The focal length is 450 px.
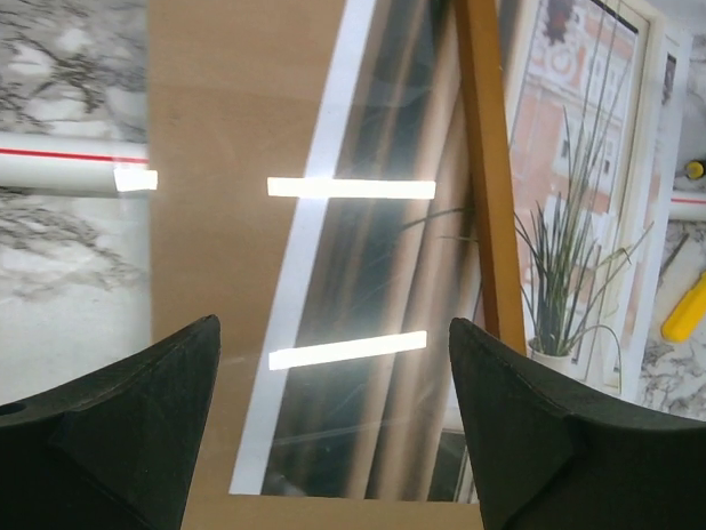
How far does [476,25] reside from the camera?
26.8 centimetres

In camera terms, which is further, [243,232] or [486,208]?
[486,208]

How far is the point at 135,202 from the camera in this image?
0.242 meters

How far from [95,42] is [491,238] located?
248 mm

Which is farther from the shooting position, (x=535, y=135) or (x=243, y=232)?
(x=535, y=135)

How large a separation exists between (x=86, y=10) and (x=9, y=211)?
11.5 cm

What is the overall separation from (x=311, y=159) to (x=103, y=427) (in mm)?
191

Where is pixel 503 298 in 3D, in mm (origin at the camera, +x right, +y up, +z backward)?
(93, -21, -275)

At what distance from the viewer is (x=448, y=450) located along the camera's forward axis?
0.285 meters

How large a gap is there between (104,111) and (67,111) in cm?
1.7

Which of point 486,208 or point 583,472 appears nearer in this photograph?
point 583,472

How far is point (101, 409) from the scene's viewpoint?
0.079 m

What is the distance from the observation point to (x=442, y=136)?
0.909ft

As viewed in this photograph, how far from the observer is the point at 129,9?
0.248 metres

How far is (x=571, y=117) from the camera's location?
31.7 centimetres

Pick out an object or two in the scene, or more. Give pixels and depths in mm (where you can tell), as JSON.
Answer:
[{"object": "brown backing", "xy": [238, 129], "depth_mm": 234}, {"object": "glass", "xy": [374, 267]}]

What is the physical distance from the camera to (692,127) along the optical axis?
41.9cm

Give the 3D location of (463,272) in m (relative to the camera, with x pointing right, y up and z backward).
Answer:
(0.070, -0.005, -0.285)
